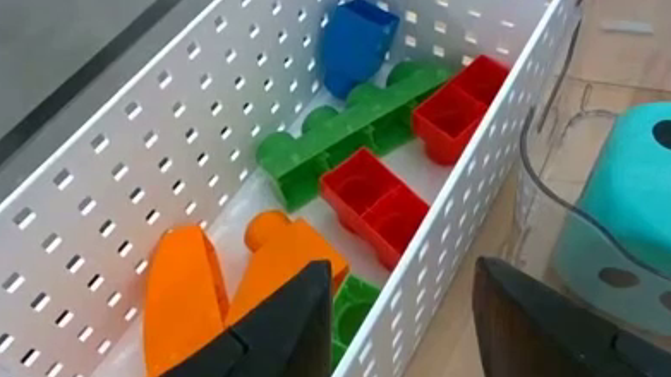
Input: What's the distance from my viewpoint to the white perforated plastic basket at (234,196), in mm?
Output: Around 334 millimeters.
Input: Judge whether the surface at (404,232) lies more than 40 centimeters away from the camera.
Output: Nope.
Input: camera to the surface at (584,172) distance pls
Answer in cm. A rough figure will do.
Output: Roughly 33 centimeters from the viewpoint.
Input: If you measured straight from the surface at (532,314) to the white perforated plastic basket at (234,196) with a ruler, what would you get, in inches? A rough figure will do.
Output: Close to 11 inches.
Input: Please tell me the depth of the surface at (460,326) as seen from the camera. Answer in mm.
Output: 286 millimeters or so.
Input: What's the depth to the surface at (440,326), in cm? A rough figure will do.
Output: It's about 29 centimeters away.
